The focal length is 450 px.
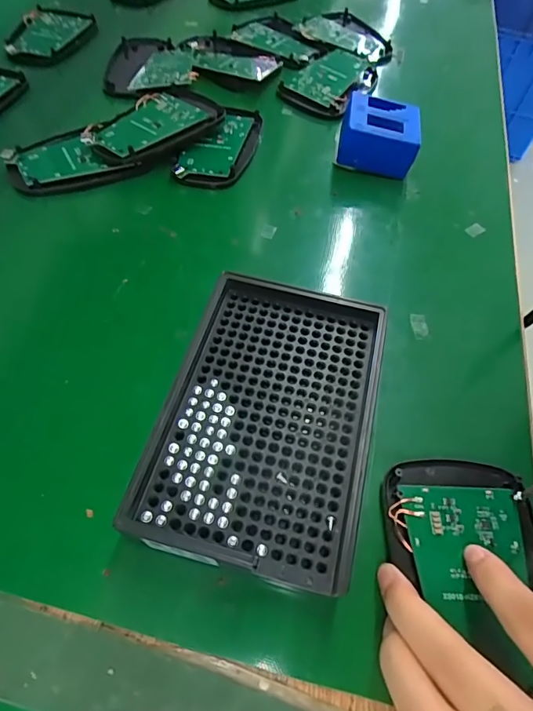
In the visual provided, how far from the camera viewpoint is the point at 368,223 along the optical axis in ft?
0.992

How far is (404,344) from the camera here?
249 millimetres

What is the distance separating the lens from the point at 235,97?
1.213 feet

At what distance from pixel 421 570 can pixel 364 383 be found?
0.273ft

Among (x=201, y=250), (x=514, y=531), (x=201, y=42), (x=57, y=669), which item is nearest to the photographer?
(x=57, y=669)

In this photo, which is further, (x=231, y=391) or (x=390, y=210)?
(x=390, y=210)

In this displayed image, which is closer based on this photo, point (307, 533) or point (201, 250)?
point (307, 533)

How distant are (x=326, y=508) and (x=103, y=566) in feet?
0.304

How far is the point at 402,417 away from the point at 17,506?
180 mm

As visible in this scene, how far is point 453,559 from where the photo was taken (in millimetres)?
184

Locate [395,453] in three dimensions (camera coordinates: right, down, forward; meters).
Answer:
(0.061, 0.046, 0.211)

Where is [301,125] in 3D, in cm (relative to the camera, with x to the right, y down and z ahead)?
(2.9, -18.8, 36.9)

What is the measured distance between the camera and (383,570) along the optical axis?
0.588 ft

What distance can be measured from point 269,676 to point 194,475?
0.257 ft

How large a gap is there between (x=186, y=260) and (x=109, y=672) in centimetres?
20.8

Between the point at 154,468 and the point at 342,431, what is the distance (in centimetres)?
8.4

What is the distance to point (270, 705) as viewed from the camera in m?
0.160

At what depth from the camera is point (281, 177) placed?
32.3 cm

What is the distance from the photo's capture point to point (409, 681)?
14.4 centimetres

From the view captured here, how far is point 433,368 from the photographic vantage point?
9.62 inches

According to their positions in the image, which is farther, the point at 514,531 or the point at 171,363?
the point at 171,363

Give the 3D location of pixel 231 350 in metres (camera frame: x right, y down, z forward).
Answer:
(-0.017, -0.003, 0.225)

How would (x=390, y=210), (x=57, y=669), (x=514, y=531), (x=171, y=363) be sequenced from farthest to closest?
(x=390, y=210) → (x=171, y=363) → (x=514, y=531) → (x=57, y=669)
